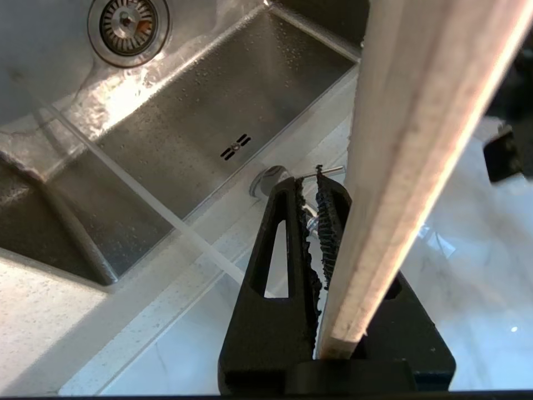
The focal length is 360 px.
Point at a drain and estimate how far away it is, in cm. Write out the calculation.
Location: (128, 23)
Edge pixels: (89, 33), (167, 33)
Size in pixels = 167 - 89 = 78 px
Physical size ~ 10.9 cm
Distance = focal length * physical size / size in pixels = 360 * 10.9 / 78 = 50.3 cm
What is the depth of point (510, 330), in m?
0.49
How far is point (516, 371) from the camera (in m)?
0.47
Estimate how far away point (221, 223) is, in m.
0.53
